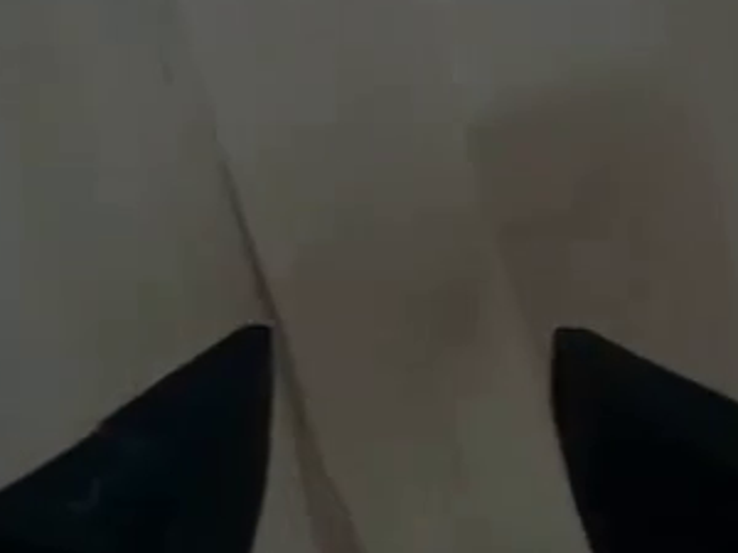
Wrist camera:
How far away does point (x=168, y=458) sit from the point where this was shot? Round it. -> Depth: 7 cm.
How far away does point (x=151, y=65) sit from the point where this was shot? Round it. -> Depth: 15 cm.
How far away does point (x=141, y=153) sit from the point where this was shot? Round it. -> Depth: 15 cm.
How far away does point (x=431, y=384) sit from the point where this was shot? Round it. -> Depth: 16 cm.
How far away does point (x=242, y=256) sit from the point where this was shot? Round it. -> Depth: 16 cm.
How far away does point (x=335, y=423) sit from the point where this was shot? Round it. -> Depth: 16 cm.
